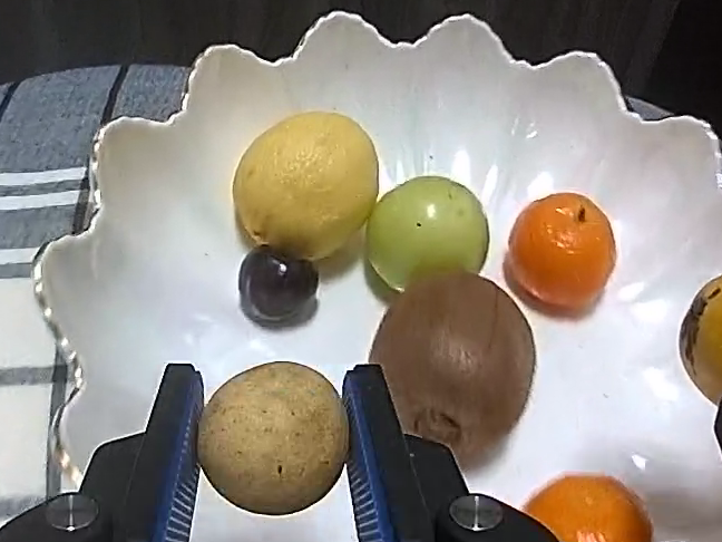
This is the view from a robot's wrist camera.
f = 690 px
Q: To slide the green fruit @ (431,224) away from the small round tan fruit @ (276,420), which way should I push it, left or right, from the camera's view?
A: right
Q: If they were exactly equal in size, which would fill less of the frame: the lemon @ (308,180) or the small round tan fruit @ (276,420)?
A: the lemon
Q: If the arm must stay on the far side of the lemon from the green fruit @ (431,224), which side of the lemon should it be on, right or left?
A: left
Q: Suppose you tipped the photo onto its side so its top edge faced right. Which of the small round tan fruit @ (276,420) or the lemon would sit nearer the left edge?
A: the small round tan fruit
